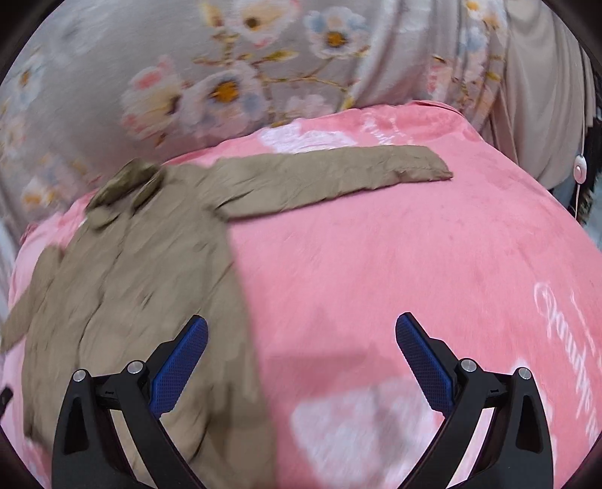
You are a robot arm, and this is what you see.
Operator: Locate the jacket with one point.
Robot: (132, 282)
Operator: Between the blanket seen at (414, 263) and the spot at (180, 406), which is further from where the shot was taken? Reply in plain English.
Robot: The blanket seen at (414, 263) is further away.
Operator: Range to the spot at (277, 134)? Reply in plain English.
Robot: About 0.523 meters from the camera.
